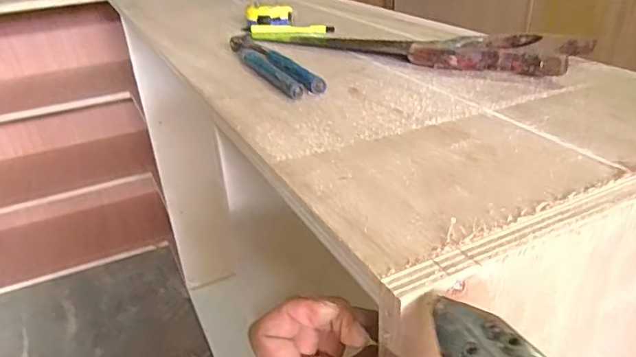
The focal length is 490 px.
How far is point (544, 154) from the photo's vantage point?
34.3 cm

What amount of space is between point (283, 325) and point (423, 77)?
0.338 m

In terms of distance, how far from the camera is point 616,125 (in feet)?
1.234

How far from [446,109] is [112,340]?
3.859ft

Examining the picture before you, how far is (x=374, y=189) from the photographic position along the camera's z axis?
31.5 cm

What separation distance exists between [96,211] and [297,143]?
1.542 metres

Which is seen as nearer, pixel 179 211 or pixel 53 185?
pixel 179 211

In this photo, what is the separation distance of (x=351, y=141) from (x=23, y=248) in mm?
1578

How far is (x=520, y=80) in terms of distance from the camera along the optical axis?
47.9 cm

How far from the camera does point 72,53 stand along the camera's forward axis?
5.138 feet

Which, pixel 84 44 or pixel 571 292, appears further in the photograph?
pixel 84 44

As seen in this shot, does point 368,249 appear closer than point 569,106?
Yes

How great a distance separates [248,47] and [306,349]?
0.426 metres

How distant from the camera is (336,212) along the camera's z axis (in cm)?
29.4

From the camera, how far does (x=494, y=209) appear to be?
0.945ft

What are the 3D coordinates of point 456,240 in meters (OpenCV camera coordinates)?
(0.074, 0.033, 0.263)

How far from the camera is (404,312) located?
22.9cm

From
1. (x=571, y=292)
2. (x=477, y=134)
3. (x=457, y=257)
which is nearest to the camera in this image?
(x=457, y=257)

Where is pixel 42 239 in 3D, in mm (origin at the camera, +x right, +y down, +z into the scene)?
(-913, 204, 1628)

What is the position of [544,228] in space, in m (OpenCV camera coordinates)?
(0.124, 0.027, 0.268)

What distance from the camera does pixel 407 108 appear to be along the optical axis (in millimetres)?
434

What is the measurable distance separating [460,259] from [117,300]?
136.4 centimetres

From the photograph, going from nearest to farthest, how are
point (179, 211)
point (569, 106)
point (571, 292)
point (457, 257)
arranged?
1. point (457, 257)
2. point (571, 292)
3. point (569, 106)
4. point (179, 211)
